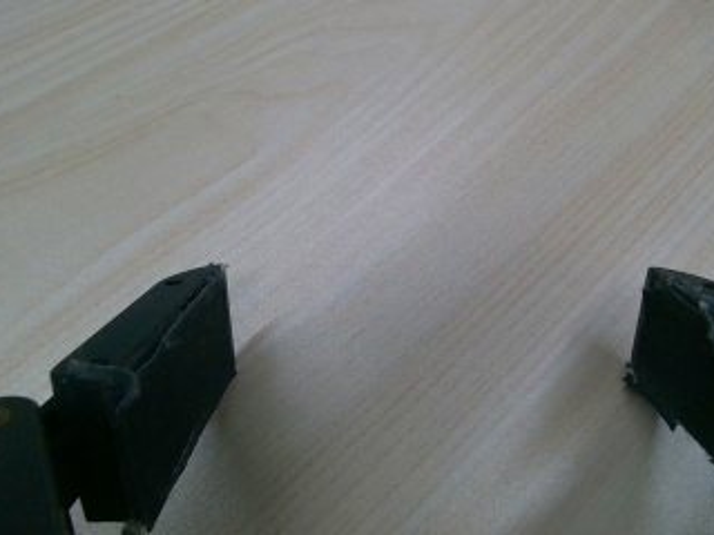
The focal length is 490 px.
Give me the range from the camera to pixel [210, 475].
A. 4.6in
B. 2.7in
A
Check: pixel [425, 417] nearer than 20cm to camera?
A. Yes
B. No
A
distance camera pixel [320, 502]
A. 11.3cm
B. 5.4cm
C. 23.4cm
A
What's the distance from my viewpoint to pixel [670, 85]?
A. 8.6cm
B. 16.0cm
B
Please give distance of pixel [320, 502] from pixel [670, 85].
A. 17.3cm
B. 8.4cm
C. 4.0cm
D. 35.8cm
A
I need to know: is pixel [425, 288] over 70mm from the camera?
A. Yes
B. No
A
